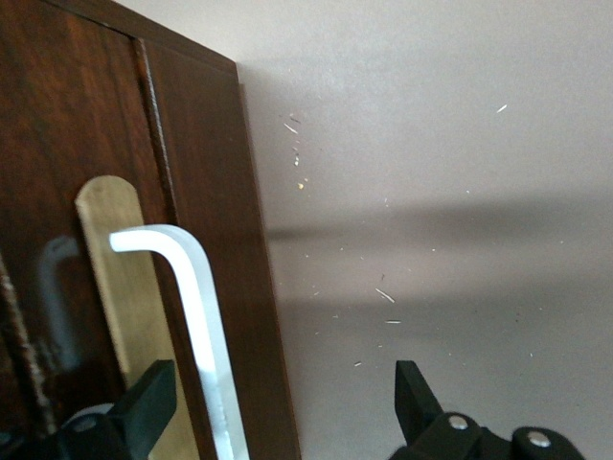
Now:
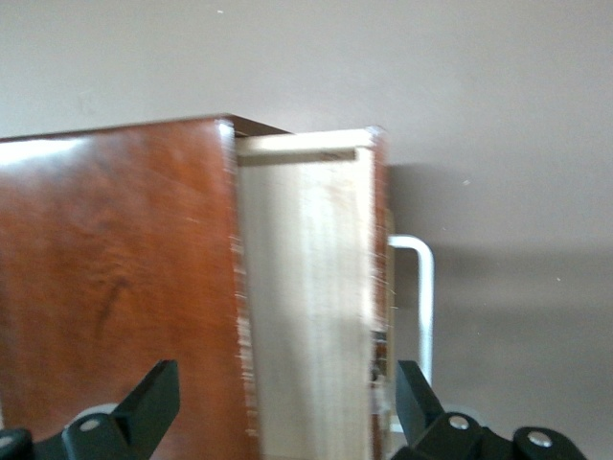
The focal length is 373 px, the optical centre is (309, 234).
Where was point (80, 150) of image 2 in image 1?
out of view
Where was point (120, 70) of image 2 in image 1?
out of view
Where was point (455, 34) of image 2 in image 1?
out of view
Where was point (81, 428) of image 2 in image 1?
on the gripper
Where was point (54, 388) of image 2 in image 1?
out of view
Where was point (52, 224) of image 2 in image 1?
out of view
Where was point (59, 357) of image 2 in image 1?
out of view
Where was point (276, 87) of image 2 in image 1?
out of view
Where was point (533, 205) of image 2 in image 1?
out of view
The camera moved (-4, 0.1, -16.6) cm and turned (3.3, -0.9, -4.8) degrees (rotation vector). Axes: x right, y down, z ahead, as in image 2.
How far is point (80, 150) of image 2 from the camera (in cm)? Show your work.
Same point in image 1: out of view, so can't triangulate
Estimated depth ≈ 27.5 cm
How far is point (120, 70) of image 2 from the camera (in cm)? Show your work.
Same point in image 1: out of view, so can't triangulate
Estimated depth ≈ 48.9 cm
